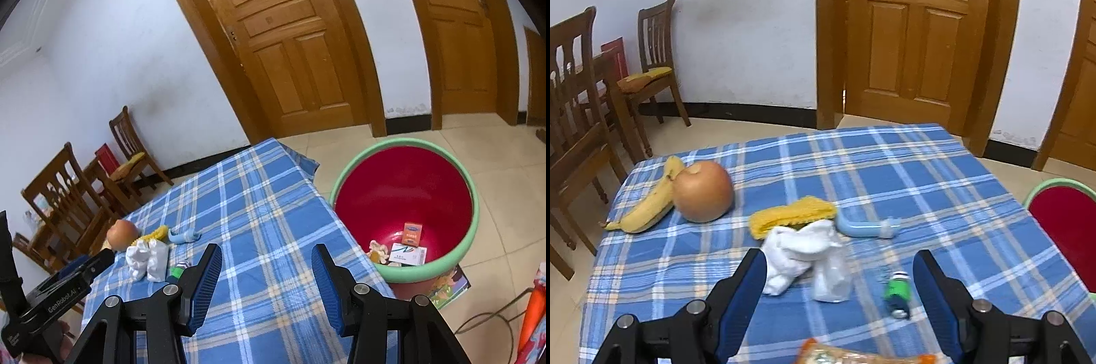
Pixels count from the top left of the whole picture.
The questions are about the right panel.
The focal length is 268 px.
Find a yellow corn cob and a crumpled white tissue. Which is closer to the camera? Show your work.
Yellow corn cob: at (794, 218), depth ≈ 24.2 cm
Crumpled white tissue: at (799, 248), depth ≈ 19.6 cm
Compare the depths: 19.6 < 24.2
Answer: crumpled white tissue
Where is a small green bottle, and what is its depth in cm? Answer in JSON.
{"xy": [896, 290], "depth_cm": 20.4}
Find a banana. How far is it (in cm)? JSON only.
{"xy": [646, 205], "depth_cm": 24.8}
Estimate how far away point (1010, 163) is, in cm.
134.7
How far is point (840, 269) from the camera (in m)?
0.210
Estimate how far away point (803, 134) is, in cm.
42.1
